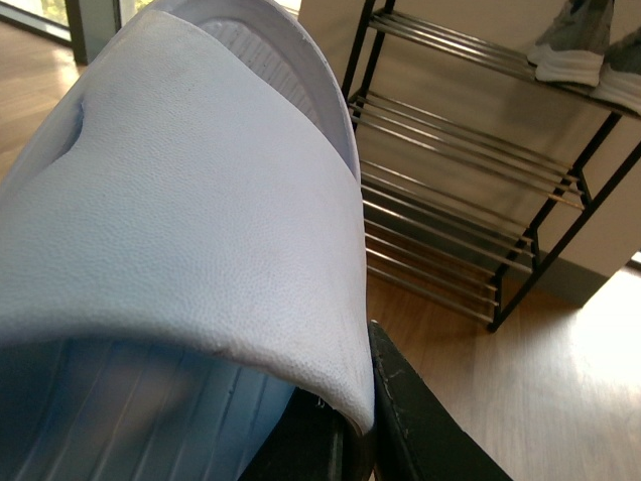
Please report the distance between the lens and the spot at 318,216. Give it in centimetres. 8.0 cm
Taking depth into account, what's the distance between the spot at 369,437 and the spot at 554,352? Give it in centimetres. 94.3 cm
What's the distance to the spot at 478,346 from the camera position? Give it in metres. 0.811 m
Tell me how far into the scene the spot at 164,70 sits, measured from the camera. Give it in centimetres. 8.5 cm
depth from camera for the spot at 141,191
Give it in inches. 2.5 in
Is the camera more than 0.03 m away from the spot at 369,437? yep
